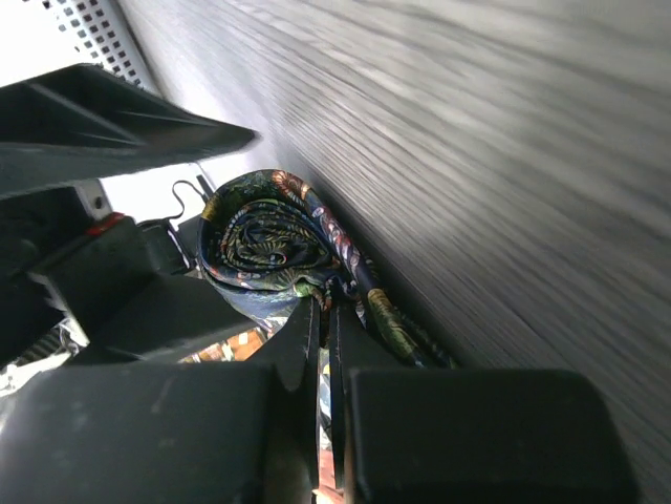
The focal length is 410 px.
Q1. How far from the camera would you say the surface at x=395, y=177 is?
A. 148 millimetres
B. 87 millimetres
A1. B. 87 millimetres

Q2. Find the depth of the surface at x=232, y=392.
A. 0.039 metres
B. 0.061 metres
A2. A. 0.039 metres

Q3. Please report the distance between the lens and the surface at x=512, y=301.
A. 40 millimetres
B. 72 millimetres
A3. B. 72 millimetres

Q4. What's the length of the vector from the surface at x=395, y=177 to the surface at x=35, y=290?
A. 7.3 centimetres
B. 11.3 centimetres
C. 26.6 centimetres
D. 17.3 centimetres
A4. D. 17.3 centimetres

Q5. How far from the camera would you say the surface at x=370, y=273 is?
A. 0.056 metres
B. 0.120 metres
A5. B. 0.120 metres

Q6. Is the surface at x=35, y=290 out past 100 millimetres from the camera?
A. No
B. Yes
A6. B. Yes

